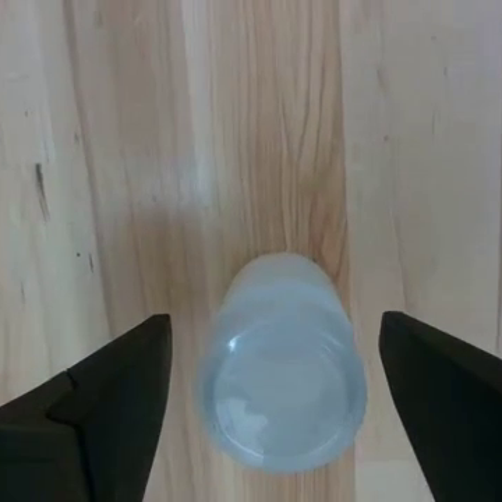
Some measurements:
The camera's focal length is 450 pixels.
Is the gap between the fingertips and the small whitish bottle smaller than 0.81 inches?
A) Yes
B) No

B

